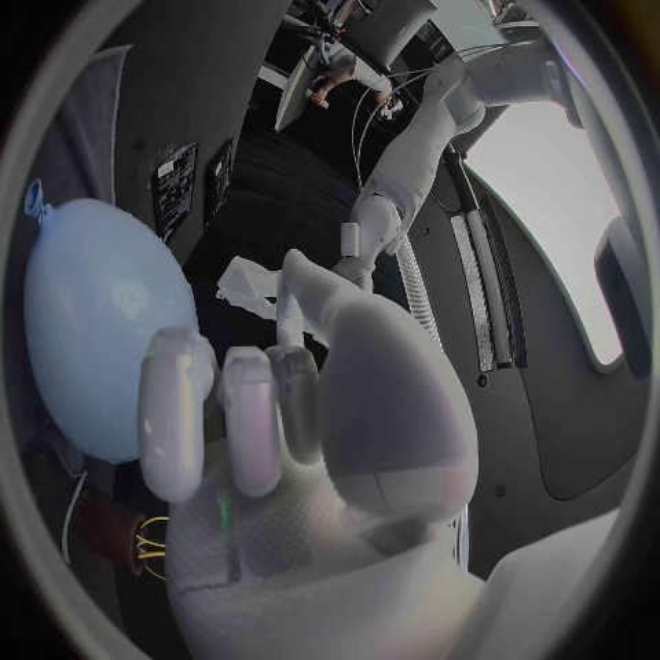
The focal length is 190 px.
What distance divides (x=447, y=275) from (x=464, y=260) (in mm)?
1383

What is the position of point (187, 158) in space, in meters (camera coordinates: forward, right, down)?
(0.223, -0.247, -0.247)

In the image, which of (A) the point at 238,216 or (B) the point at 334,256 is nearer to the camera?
(A) the point at 238,216

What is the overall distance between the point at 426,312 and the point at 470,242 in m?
1.364

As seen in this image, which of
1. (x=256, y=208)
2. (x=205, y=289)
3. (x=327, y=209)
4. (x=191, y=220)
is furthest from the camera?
(x=327, y=209)

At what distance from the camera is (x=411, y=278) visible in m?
1.891

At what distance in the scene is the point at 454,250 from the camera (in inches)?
58.20

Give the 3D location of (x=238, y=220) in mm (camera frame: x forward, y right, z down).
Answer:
(960, -512, -520)

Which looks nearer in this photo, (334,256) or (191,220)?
(191,220)

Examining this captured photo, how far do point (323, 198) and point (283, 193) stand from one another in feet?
1.611

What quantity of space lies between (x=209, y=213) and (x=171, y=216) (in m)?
0.201

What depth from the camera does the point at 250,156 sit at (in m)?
1.270

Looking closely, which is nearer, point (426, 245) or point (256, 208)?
point (256, 208)

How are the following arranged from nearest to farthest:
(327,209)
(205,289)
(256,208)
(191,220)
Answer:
(191,220), (205,289), (256,208), (327,209)

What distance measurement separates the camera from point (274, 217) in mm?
1141

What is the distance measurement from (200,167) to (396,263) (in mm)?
2176

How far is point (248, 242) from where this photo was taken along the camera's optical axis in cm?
94.8

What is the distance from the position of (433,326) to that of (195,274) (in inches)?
71.51

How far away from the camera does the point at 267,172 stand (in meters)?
1.302

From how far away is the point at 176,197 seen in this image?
0.246 metres

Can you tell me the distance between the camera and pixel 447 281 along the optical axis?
1506 millimetres

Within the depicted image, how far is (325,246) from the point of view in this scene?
135.6 centimetres

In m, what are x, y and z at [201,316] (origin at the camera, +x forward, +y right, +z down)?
(0.665, -0.510, -0.041)
